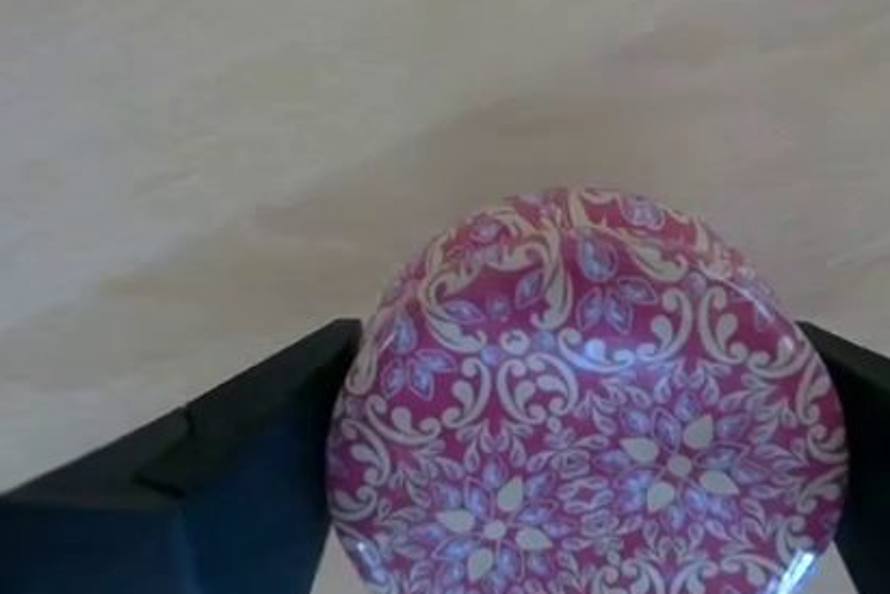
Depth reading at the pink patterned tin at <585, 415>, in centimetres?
About 7.7 cm.
